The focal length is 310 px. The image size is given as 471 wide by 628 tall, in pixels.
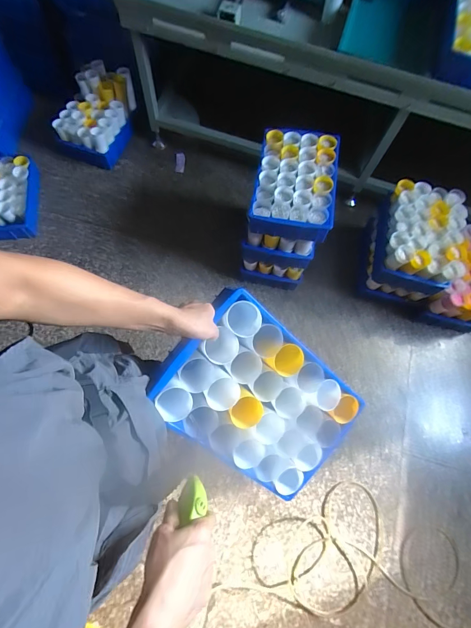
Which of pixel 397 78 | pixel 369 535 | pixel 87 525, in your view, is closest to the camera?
pixel 87 525

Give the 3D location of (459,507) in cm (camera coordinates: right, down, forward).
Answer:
(82.8, 71.4, 116.2)

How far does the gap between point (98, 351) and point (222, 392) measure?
0.228 meters

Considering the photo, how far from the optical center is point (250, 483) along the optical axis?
1.143m

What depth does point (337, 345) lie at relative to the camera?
1373mm

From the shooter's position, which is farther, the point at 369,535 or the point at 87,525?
the point at 369,535

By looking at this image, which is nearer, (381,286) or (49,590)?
(49,590)

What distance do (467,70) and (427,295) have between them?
2.361ft

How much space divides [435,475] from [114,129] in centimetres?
199.1

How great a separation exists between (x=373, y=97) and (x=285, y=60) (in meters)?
0.335

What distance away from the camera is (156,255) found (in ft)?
4.729

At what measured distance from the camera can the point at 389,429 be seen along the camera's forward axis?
4.052 ft

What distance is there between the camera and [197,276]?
1.455 meters

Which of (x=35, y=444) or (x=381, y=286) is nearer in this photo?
(x=35, y=444)

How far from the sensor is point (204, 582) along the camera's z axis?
0.331m

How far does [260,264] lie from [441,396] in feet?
3.004

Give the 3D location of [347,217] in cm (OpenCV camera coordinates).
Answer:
(55.7, -47.9, 155.8)

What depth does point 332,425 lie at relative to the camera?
66.0 centimetres

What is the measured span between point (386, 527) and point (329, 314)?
0.822m

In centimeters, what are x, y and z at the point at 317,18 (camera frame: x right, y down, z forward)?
(30.7, -110.3, 117.6)

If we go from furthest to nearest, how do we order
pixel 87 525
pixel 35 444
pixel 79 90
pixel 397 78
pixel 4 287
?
pixel 79 90 → pixel 397 78 → pixel 4 287 → pixel 87 525 → pixel 35 444

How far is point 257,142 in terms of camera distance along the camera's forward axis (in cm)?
152.8

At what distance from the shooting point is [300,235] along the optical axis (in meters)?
1.043
